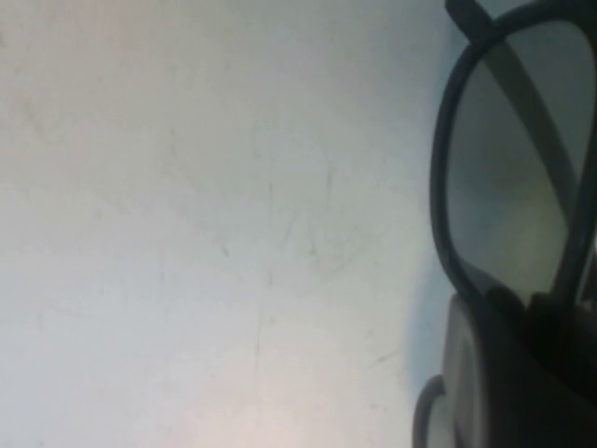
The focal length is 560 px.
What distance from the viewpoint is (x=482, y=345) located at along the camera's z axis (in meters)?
0.090

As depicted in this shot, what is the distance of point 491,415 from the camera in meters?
0.067

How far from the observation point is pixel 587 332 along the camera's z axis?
96 millimetres

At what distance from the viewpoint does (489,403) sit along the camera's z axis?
0.232ft

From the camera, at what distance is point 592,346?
94mm

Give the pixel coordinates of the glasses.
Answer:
(507, 176)

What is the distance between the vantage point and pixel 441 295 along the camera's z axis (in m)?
0.169
